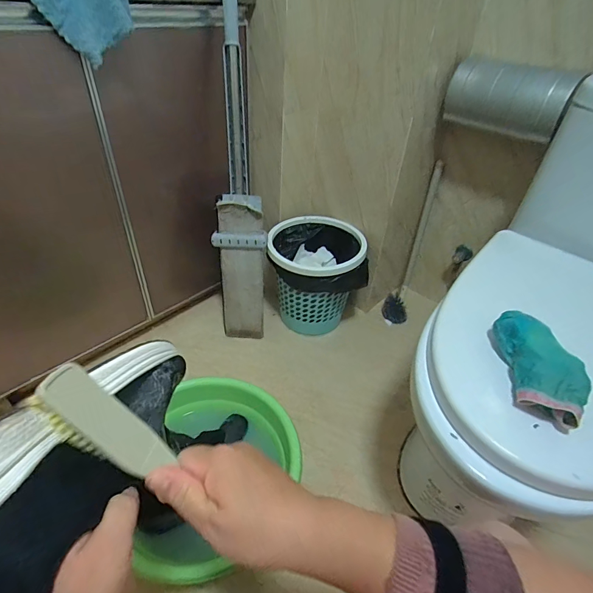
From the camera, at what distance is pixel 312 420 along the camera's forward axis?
853 mm

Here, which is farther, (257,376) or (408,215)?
(408,215)

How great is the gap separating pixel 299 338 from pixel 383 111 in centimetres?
61.2

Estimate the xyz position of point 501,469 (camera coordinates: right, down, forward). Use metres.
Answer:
(0.239, 0.201, 0.432)

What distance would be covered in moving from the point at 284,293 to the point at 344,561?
0.800 metres

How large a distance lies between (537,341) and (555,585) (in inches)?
11.27

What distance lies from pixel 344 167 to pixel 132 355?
0.811 m

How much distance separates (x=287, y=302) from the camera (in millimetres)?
1034

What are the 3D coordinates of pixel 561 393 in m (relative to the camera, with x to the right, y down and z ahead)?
(0.314, 0.115, 0.440)

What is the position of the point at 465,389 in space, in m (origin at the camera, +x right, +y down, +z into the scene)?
(0.491, 0.271, 1.080)

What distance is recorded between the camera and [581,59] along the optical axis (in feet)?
2.488

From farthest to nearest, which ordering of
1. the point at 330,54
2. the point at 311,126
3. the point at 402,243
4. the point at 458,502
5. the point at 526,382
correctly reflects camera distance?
the point at 402,243 > the point at 311,126 > the point at 330,54 > the point at 458,502 > the point at 526,382

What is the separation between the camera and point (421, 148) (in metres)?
0.902

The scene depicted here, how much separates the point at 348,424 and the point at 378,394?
0.470 ft

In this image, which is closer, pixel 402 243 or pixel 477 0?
pixel 477 0

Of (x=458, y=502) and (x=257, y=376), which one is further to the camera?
(x=257, y=376)

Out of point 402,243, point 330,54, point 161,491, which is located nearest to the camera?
point 161,491

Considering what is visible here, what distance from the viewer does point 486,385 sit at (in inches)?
40.90

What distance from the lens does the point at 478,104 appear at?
0.823 meters

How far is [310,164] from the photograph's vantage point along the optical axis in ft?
3.431

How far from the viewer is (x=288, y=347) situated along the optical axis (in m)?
1.024

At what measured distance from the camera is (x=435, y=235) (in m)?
1.090

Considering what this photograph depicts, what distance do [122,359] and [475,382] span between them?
0.983 meters
